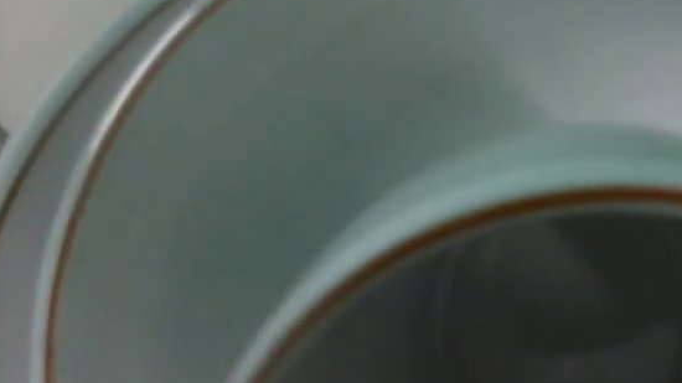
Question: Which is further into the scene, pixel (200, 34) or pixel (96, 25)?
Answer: pixel (96, 25)

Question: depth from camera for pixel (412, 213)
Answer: 17.9 cm

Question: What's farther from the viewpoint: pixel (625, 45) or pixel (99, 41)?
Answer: pixel (99, 41)

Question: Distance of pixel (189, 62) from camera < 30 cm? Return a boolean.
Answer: true

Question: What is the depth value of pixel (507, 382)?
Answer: 18.5 cm

